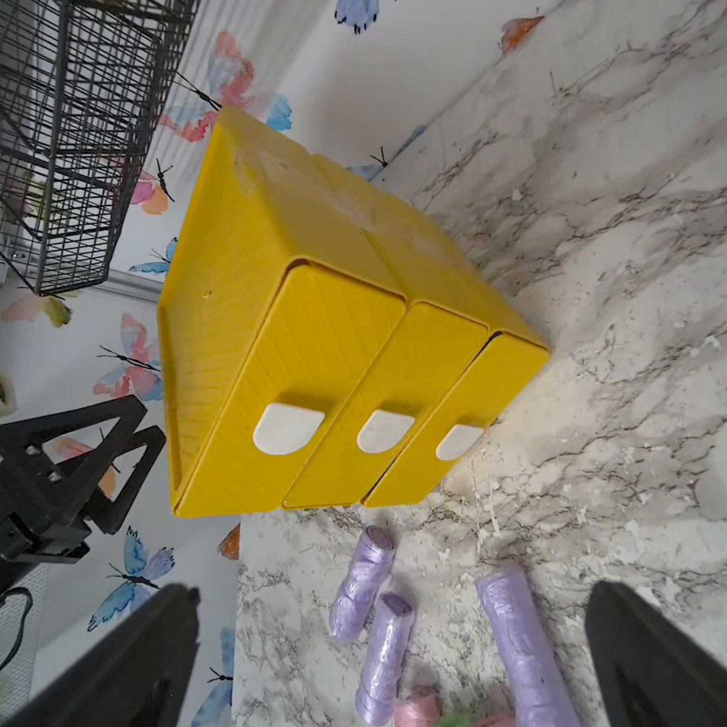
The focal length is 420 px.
[request] How far off are the gripper fingertips from the pink roll located at [418, 711]? Answer in centimetres. Just the number.
[reply] 33.0
[request] Is the yellow drawer located at [509, 360] leftwards compared to the claw? Yes or no?
[reply] no
[request] What is the remaining forward travel for the fingers to reach the yellow drawer located at [509, 360]? Answer in centimetres. Just the number.
[reply] 21.4
